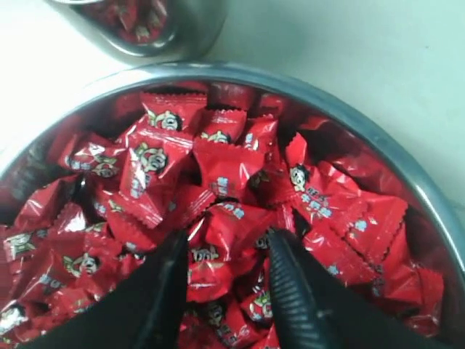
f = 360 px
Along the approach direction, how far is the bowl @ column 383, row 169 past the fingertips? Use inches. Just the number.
1.1
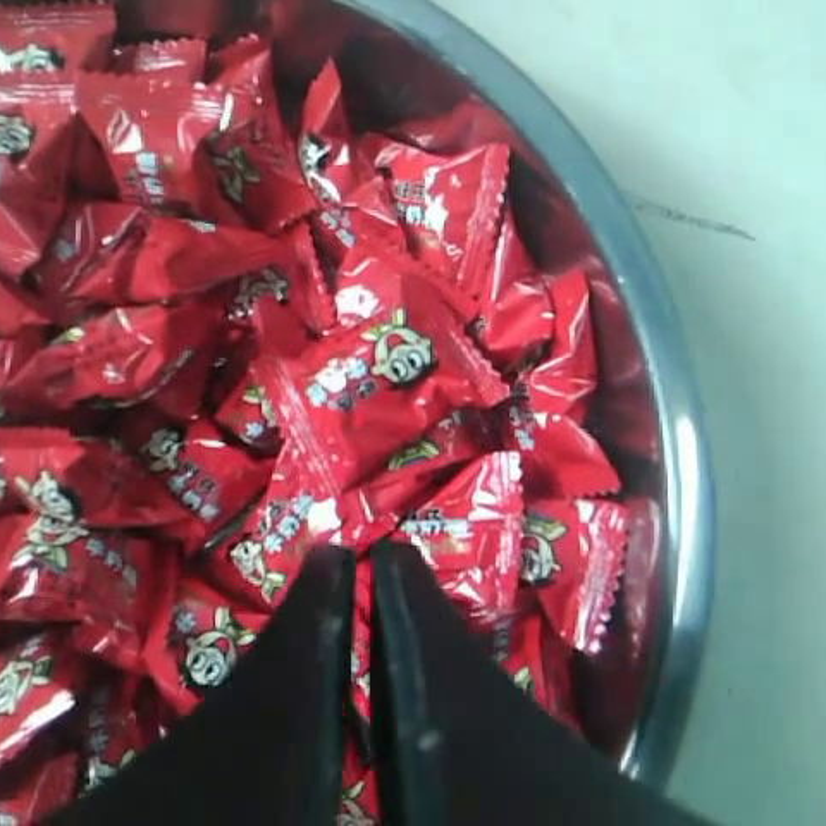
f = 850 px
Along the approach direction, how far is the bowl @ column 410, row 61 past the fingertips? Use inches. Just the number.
3.1
